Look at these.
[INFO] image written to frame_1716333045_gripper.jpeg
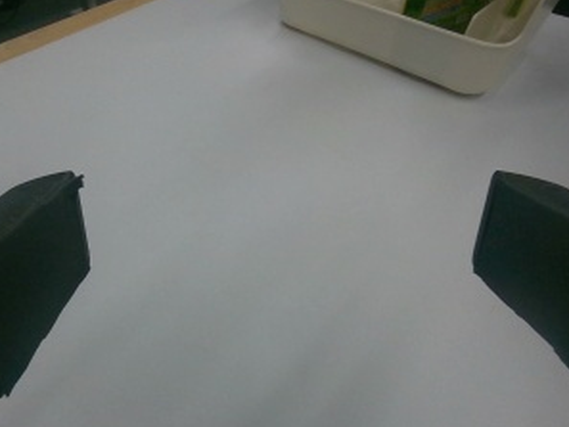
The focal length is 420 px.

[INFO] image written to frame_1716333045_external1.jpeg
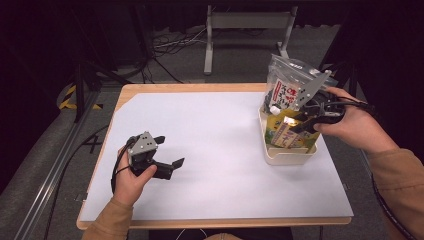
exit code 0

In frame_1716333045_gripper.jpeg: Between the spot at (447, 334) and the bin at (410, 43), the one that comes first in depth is the spot at (447, 334).
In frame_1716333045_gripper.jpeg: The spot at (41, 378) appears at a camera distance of 183 mm.
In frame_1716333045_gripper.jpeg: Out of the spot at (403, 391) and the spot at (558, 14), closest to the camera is the spot at (403, 391).
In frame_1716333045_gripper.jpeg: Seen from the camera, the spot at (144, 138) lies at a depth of 296 mm.
